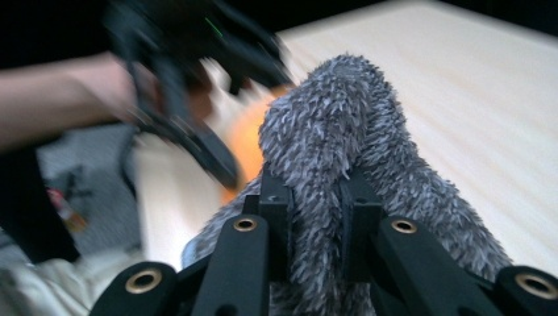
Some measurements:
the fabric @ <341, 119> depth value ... 0.08 m
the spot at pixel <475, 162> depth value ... 0.27 m
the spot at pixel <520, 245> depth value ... 0.21 m
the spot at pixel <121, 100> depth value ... 0.25 m
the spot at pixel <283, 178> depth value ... 0.08 m
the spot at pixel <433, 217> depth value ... 0.09 m
